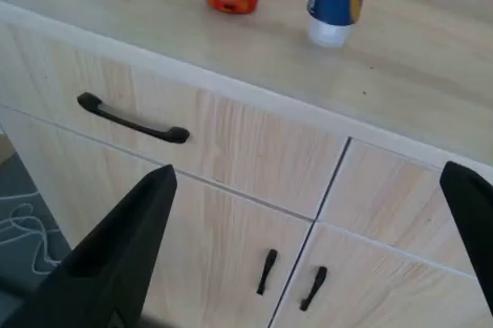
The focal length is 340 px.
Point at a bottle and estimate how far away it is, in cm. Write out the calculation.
Pixel: (327, 31)
Edge pixels: (311, 23), (354, 23)
Size in the image = 354 - 311 = 43 px
True size ~ 4.5 cm
Distance = focal length * true size / size in the image = 340 * 4.5 / 43 = 35.6 cm
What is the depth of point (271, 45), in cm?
36.4
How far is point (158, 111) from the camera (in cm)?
34.8
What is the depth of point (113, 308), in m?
0.076
